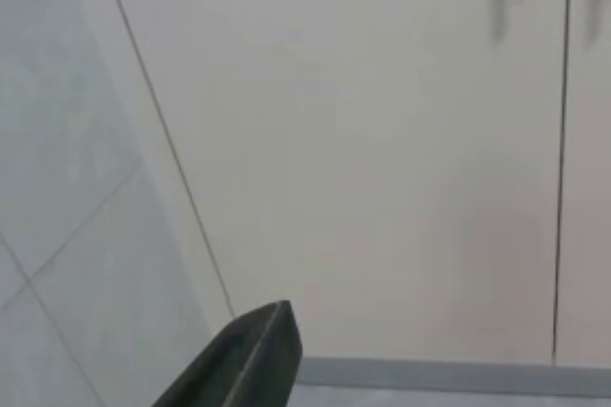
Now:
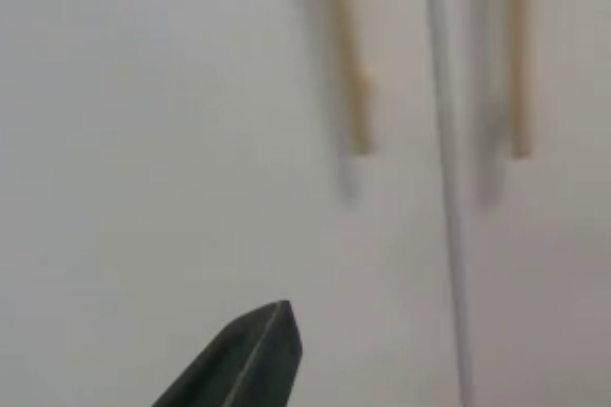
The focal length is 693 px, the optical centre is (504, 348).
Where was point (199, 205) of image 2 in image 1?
[400, 35]
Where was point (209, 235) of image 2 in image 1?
[402, 59]
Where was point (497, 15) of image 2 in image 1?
out of view
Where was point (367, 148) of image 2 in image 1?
out of view
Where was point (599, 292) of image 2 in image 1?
out of view
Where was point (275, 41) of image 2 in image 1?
out of view
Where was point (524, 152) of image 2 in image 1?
out of view
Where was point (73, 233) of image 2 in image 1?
[309, 57]
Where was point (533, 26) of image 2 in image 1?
out of view
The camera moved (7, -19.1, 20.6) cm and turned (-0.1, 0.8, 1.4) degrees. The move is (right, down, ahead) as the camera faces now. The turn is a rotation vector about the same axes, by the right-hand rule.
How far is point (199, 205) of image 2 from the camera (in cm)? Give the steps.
Same point in image 1: (400, 35)
Lens distortion: small
Without the rotation = (400, 35) rotated by (0.1, -0.8, -1.4) degrees = (382, 36)
Shift in x = 382 - 199 = 183 px
Pixels from centre = 382 - 504 = -122 px
Depth = (focal length * move right - pixels from centre * move ahead) / shift = (693 * 7 - (-122) * 20.6) / 183 = (4851 - (-2513.2)) / 183 = 7364.2 / 183 = 40.2 cm
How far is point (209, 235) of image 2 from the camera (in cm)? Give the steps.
Same point in image 1: (402, 59)
Lens distortion: small
Without the rotation = (402, 59) rotated by (0.1, -0.8, -1.4) degrees = (385, 60)
Shift in x = 385 - 209 = 176 px
Pixels from centre = 385 - 504 = -119 px
Depth = (focal length * move right - pixels from centre * move ahead) / shift = (693 * 7 - (-119) * 20.6) / 176 = (4851 - (-2451.4)) / 176 = 7302.4 / 176 = 41.5 cm
